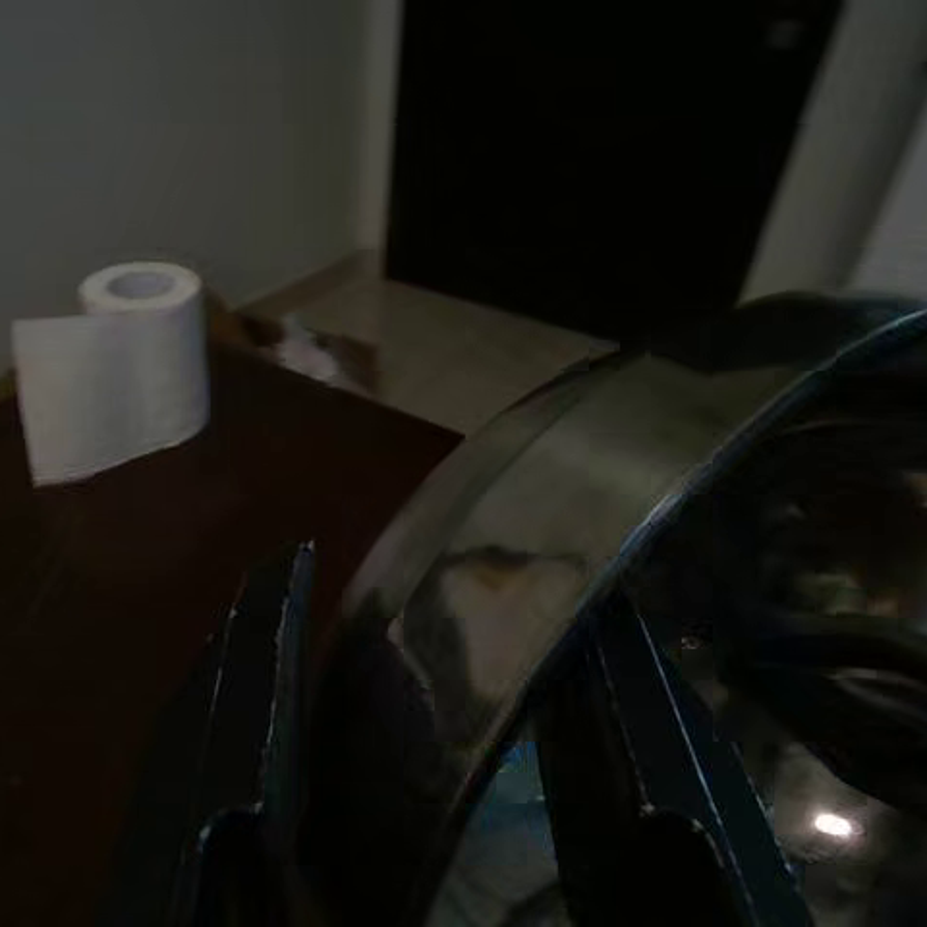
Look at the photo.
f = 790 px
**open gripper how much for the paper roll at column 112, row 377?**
Approx. 10 cm.

